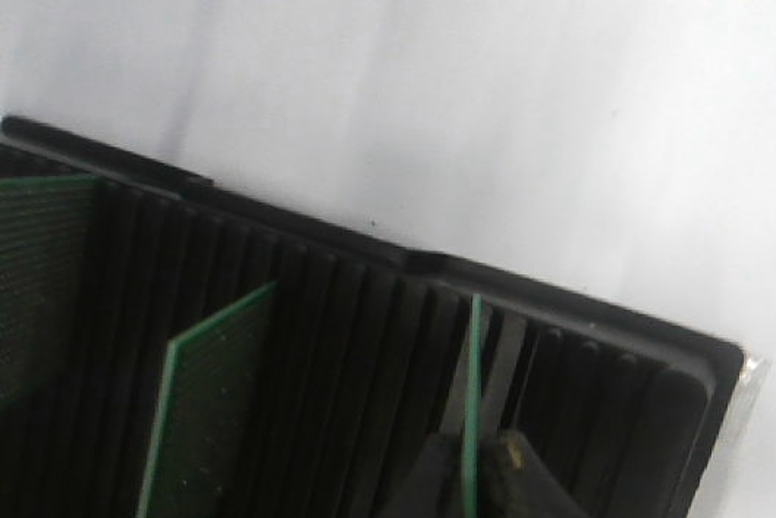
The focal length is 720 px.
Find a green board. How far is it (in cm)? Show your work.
Position in the image: (44, 209)
Edges: (48, 176), (48, 379)
Apparent size = 379 − 176 = 203 px
Actual size ≈ 5.8 cm
Depth = focal length × actual size / apparent size = 720 × 5.8 / 203 = 20.6 cm
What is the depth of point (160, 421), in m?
0.133
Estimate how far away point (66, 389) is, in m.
0.217
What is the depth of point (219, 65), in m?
0.248
